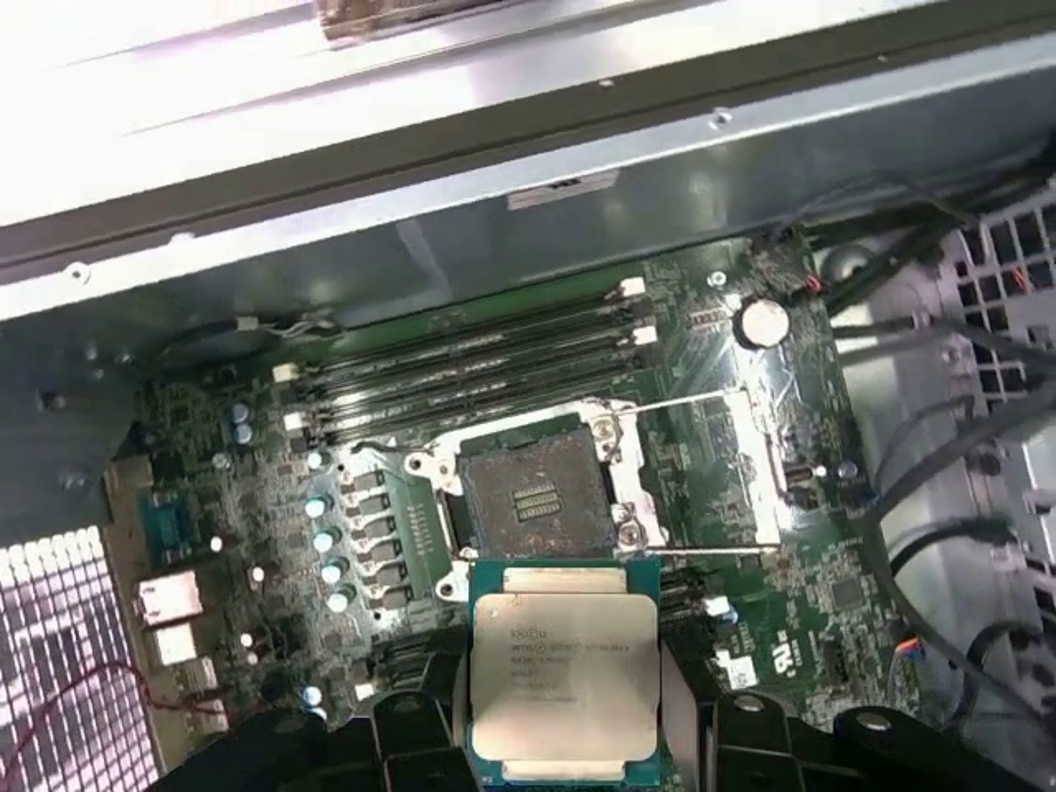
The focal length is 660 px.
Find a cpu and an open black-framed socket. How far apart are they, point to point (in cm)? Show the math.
Cpu: at (565, 677), depth ≈ 14.7 cm
Open black-framed socket: at (532, 495), depth ≈ 28.2 cm
Gap in the image plane ≈ 2.3 cm
Depth gap = 28.2 - 14.7 = 13.5 cm
Total distance = √(gap in the image plane² + depth gap²) = √(2.3² + 13.5²) = 13.7 cm
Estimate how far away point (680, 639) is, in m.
0.138
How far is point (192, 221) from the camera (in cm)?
13.5
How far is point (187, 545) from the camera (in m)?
0.284
